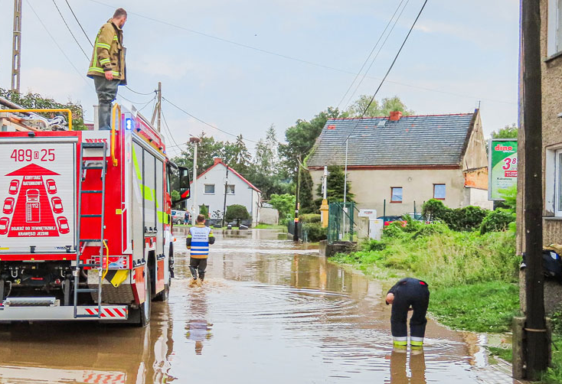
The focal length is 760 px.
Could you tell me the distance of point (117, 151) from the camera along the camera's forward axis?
931 cm

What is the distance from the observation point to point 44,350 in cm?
912

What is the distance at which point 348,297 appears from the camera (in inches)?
612

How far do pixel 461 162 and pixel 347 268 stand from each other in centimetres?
2892

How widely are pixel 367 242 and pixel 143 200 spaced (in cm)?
1931

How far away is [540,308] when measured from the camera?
7863 mm

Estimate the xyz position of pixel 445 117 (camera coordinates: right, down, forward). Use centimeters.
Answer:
(1169, -531, 5497)

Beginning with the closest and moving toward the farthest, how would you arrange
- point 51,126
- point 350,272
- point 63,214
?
point 63,214
point 51,126
point 350,272

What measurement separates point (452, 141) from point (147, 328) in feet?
145

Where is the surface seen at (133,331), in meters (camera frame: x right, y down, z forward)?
(-2.08, 1.98, 10.61)

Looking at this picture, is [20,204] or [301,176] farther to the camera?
[301,176]

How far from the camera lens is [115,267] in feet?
30.4

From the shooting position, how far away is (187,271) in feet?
71.2

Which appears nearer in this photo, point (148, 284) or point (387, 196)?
point (148, 284)

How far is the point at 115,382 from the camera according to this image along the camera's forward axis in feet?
24.4

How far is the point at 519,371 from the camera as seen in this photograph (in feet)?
25.7

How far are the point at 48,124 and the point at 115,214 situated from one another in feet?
8.75

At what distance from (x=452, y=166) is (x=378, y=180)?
5063 mm

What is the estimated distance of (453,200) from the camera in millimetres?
51169

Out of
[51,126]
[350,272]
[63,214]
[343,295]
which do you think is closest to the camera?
[63,214]

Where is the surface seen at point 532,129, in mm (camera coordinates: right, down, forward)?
(2579, -638, 7953)

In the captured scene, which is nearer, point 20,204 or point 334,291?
point 20,204

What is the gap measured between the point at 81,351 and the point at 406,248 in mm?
16526
